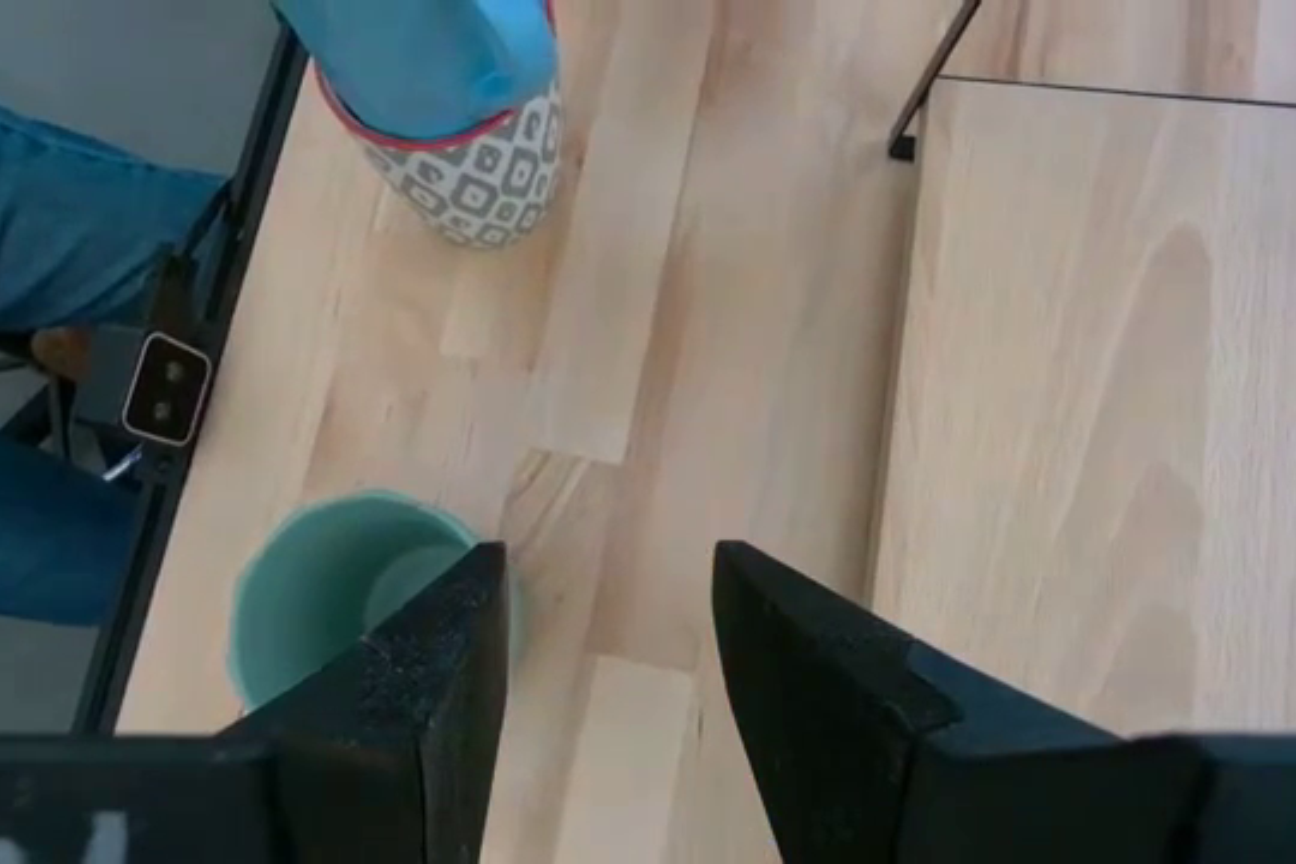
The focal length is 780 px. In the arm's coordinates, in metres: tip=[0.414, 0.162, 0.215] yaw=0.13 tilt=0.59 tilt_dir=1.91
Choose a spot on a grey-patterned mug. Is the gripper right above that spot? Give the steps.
Grey-patterned mug: at (481, 166)
Spot straight below the gripper: (645, 594)
Gap right in the image: about -0.051 m
Gap up in the image: about 0.142 m
Image right, in the arm's axes = (cos(yaw), sin(yaw)) = (cos(0.13), sin(0.13)) = (0.992, 0.130)
Image up, in the arm's axes = (-sin(yaw), cos(yaw)) = (-0.130, 0.992)
Move = gap right * image right + gap up * image up = -0.051 * (0.992, 0.130) + 0.142 * (-0.130, 0.992) = (-0.069, 0.134) m
Target = tip + move = (0.414, 0.162) + (-0.069, 0.134) = (0.345, 0.296) m
Length of the move = sqrt((-0.069)^2 + 0.134^2) = 0.151 m
Lined up (within 0.02 m)? 0.151 >= 0.02, so no
